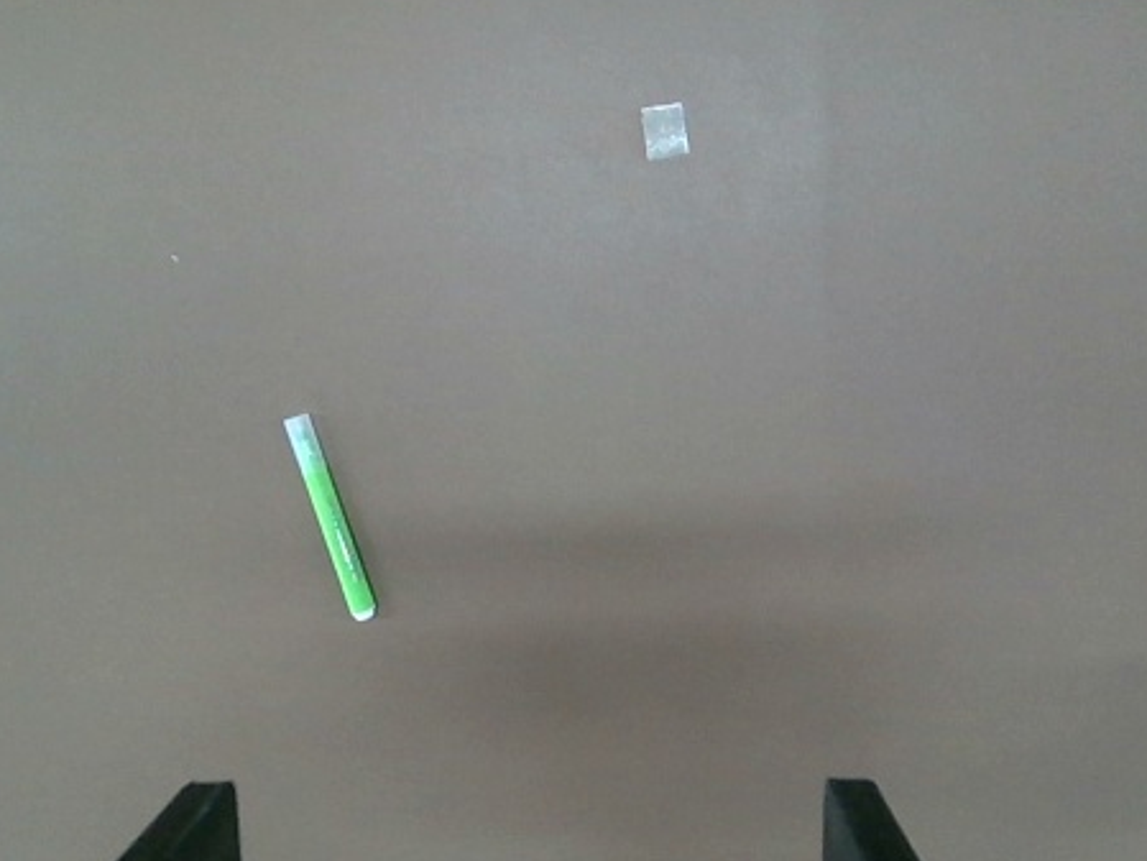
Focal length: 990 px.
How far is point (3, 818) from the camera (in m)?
0.65
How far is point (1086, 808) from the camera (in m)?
0.61
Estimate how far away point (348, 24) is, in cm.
55.9
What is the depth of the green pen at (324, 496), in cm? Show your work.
Actual span ≈ 13.2 cm
Edges: (296, 414), (367, 619)
Apparent span = √((367 − 296)² + (619 − 414)²) = 217 px
Depth = focal length × actual span ÷ apparent span = 990 × 13.2 ÷ 217 = 60.2 cm
